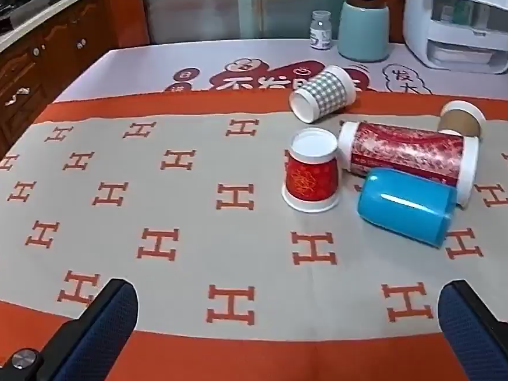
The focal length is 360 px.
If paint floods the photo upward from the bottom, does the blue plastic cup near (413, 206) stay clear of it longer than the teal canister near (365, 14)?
no
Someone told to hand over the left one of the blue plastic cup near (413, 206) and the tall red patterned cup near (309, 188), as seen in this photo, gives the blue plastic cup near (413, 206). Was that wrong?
yes
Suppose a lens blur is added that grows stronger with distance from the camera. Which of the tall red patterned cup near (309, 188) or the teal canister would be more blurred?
the teal canister
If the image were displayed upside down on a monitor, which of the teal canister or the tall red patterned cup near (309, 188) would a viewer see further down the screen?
the teal canister
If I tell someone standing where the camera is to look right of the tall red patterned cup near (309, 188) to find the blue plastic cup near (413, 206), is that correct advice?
yes
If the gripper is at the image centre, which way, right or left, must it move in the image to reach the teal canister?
right
